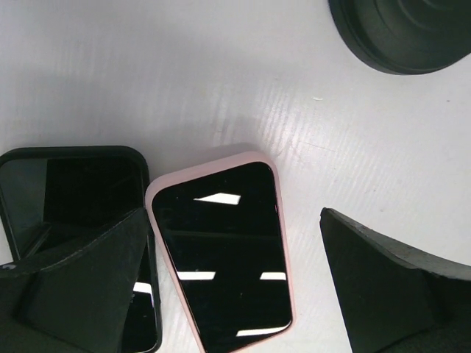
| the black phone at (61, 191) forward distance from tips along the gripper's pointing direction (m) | 0.01 |
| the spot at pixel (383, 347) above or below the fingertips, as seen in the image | below |
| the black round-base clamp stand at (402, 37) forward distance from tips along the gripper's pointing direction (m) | 0.07 |
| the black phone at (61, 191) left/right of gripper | left |
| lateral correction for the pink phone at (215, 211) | left |
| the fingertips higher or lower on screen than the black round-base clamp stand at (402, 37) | lower |
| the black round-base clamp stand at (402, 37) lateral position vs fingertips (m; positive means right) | 0.09 |
